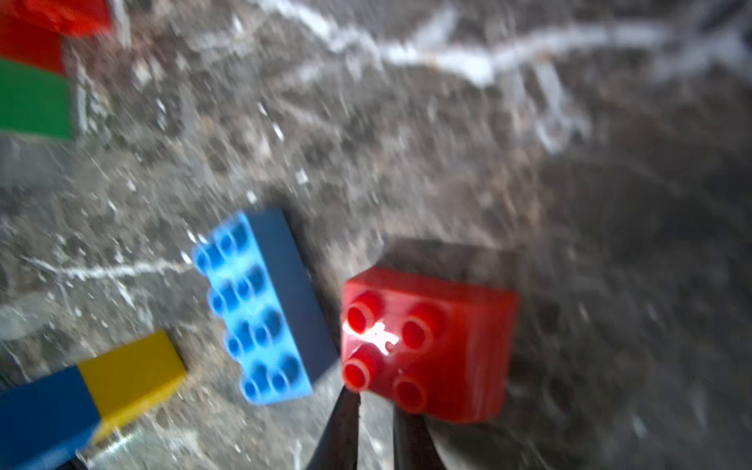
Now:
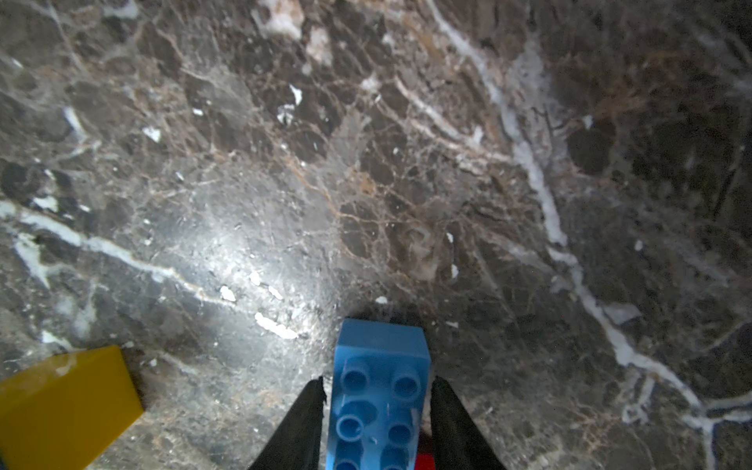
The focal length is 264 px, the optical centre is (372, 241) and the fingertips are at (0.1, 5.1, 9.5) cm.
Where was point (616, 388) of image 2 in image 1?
[503, 117]
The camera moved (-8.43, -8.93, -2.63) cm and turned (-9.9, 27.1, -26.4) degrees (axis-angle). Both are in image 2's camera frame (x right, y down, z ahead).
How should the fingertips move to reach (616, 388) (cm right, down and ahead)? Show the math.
Match in image 1: (503, 117)
Lens distortion: small
Corrected for the turn = (503, 117) rotated by (9.9, -27.1, 26.4) degrees = (423, 123)
Disparity in y = 123 - 388 = -265 px
Pixels from centre = 123 - 241 = -118 px
Depth = (focal length * move down - pixels from centre * move ahead) / disparity = (264 * (-8.93) - (-118) * (-2.63)) / (-265) = (-2357.52 - 310.34) / (-265) = -2667.86 / (-265) = 10.1 cm
Right of the camera ~ 9.4 cm
Down from the camera ~ 5.3 cm
From the fingertips = (right, down, depth) - fingertips = (9.4, 5.3, 10.1) - (0.1, 5.1, 9.5) = (9.3, 0.2, 0.6) cm
Between the fingers? no
